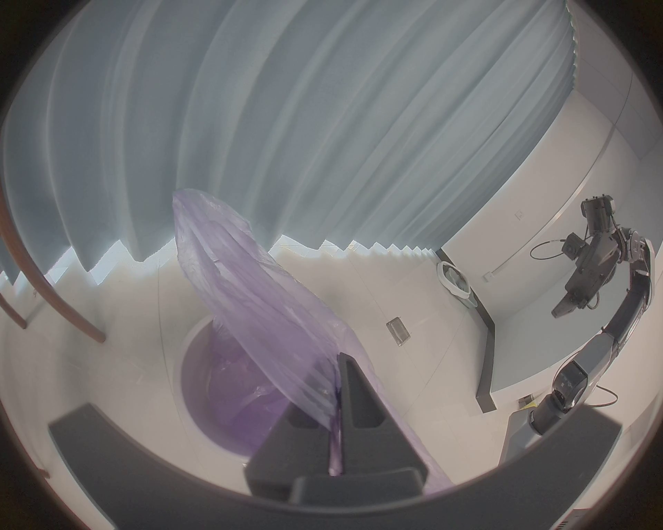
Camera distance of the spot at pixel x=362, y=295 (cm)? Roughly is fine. Roughly 80 centimetres from the viewpoint.
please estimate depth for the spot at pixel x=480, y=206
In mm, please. It's roughly 1374 millimetres from the lens.
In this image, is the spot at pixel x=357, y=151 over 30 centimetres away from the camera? Yes.
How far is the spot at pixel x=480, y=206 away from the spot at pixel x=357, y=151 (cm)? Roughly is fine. Close to 164 centimetres.
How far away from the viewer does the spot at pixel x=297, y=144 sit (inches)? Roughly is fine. About 16 inches.
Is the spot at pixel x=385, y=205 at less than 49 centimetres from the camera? No.
